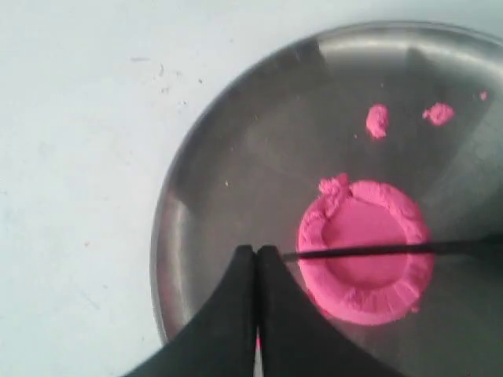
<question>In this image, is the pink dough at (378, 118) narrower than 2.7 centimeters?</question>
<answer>yes</answer>
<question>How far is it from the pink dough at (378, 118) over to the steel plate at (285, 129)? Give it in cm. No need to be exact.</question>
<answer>About 6 centimeters.</answer>
